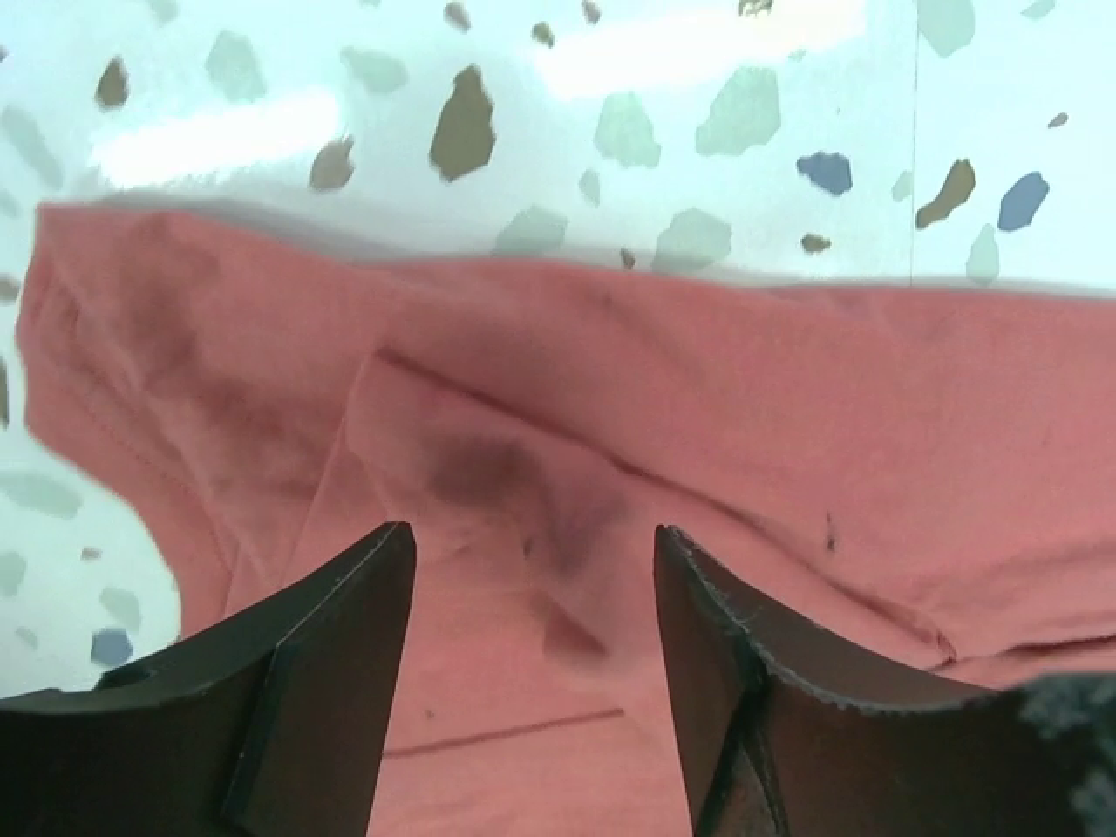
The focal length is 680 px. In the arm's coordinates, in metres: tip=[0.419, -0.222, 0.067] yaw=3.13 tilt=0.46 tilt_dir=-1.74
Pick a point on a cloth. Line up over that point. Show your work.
Cloth: pixel (893, 457)
Going straight down, the gripper lands at: (527, 480)
Error right in the picture ~ 0.106 m
Error up in the picture ~ -0.002 m
Picture right, in the arm's axes = (cos(yaw), sin(yaw)) = (cos(3.13), sin(3.13)) = (-1.000, 0.012)
Picture up, in the arm's axes = (-sin(yaw), cos(yaw)) = (-0.012, -1.000)
Move = error right * picture right + error up * picture up = 0.106 * (-1.000, 0.012) + (-0.002) * (-0.012, -1.000) = (-0.106, 0.003) m
New position = tip + move = (0.419, -0.222) + (-0.106, 0.003) = (0.313, -0.219) m
Distance to move = sqrt((-0.106)**2 + 0.003**2) = 0.106 m
Lined up before the move (within 0.02 m)? 0.106 >= 0.02, so no
